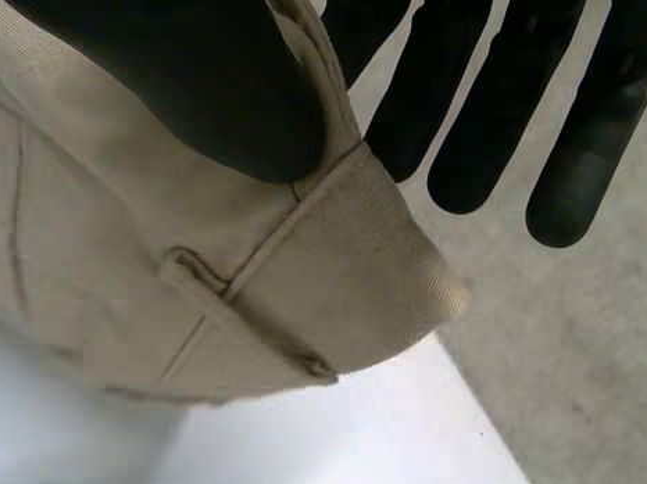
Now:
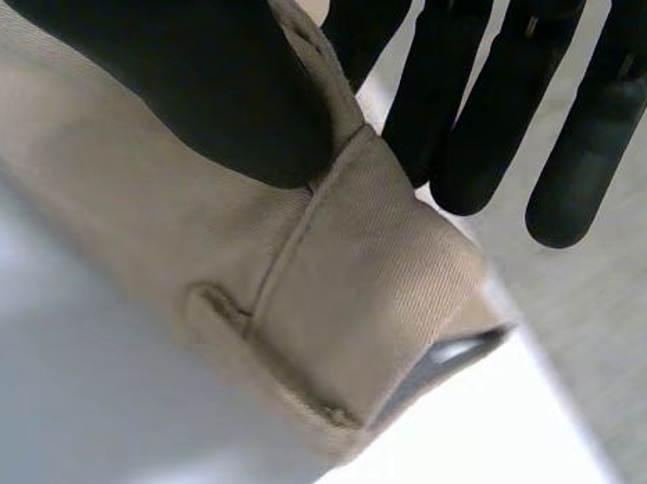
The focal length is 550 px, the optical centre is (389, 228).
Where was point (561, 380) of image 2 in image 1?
[474, 387]
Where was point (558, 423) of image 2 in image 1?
[462, 419]
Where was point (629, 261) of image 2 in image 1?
[516, 298]
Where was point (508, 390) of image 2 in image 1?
[415, 398]
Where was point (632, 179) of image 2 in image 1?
[514, 238]
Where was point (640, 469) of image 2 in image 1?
[533, 450]
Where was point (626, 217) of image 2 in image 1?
[512, 265]
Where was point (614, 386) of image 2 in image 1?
[511, 390]
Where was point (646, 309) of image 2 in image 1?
[529, 333]
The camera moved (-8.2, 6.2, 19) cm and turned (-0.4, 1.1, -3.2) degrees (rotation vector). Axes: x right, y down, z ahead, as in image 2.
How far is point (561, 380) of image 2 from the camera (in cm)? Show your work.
Same point in image 1: (474, 387)
Lens distortion: small
With the camera's turn undone = (474, 387) rotated by (0.4, -1.1, 3.2) degrees = (454, 387)
Shift in x = 454 - 561 = -107 px
Pixels from centre = 454 - 389 = 65 px
Depth = (focal length * move right - pixels from centre * move ahead) / shift = (550 * (-8.2) - 65 * 19) / (-107) = (-4510 - 1235) / (-107) = -5745 / (-107) = 53.7 cm
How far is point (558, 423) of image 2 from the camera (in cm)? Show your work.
Same point in image 1: (462, 419)
Lens distortion: small
With the camera's turn undone = (462, 419) rotated by (0.4, -1.1, 3.2) degrees = (441, 418)
Shift in x = 441 - 558 = -117 px
Pixels from centre = 441 - 389 = 52 px
Depth = (focal length * move right - pixels from centre * move ahead) / shift = (550 * (-8.2) - 52 * 19) / (-117) = (-4510 - 988) / (-117) = -5498 / (-117) = 47.0 cm
